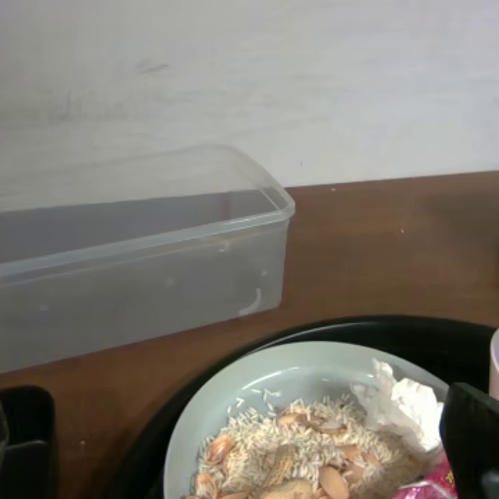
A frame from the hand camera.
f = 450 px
Operator: How far ahead along the tool axis is the plate near 240,395 from the TCP (mm)? Roughly is fine.
Robot: 155
Operator: Which direction and how far sideways to align the fingertips with the plate near 240,395 (mm)? Roughly is fine. Positive means right.
Robot: +9
